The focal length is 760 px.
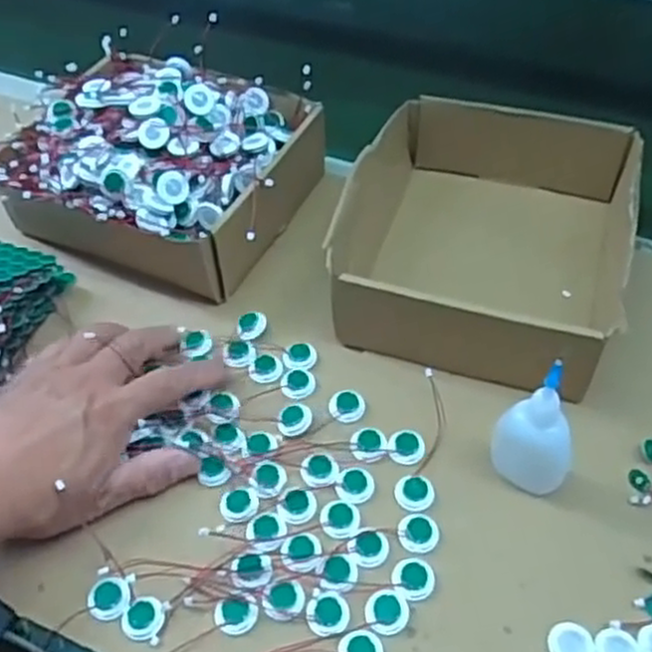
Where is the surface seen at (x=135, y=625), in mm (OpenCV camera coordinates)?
(-103, 162, 413)

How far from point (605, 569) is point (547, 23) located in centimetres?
70.5

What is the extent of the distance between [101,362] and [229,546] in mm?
139

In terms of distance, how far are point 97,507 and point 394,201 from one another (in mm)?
328

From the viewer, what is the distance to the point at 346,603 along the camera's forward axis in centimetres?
41.6

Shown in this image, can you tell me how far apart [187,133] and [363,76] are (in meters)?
0.55

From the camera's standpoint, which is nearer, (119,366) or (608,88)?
(119,366)

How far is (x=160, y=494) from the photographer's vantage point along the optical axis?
0.47 m

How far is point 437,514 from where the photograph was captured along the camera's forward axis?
45.0 centimetres

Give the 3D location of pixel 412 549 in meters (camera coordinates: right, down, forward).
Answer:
(0.049, 0.127, 0.436)

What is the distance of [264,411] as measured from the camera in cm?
49.9

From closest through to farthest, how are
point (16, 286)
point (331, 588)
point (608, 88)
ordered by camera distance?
point (331, 588)
point (16, 286)
point (608, 88)

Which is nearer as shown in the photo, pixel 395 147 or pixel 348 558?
pixel 348 558

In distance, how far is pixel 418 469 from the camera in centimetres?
46.9

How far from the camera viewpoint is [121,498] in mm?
451

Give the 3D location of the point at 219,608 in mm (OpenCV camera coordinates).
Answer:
(-58, 154, 416)

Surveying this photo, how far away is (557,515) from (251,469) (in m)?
0.18

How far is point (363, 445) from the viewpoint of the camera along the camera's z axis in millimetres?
479

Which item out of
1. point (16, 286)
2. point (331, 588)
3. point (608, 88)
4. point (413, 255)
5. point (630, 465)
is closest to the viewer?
point (331, 588)

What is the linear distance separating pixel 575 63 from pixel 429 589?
727 mm

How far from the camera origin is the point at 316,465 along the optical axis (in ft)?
1.53

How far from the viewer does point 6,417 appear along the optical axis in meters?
0.44

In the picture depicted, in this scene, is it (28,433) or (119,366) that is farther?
(119,366)
